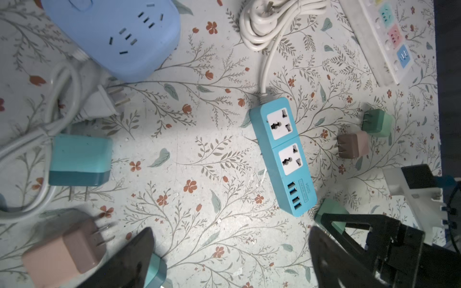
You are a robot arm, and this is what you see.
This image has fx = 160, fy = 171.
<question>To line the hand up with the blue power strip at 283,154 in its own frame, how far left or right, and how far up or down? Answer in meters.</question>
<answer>Right 0.076 meters, down 0.025 meters.</answer>
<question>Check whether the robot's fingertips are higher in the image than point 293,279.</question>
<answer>Yep.</answer>
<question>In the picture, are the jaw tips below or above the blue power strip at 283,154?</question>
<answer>Below.</answer>
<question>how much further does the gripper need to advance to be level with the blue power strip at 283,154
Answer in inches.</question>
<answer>About 5.2 inches.</answer>
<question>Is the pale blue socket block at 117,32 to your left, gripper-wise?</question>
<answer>Yep.</answer>
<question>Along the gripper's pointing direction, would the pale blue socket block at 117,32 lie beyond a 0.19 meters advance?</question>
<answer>Nope.</answer>
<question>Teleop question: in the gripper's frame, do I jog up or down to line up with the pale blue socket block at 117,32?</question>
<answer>Up.</answer>
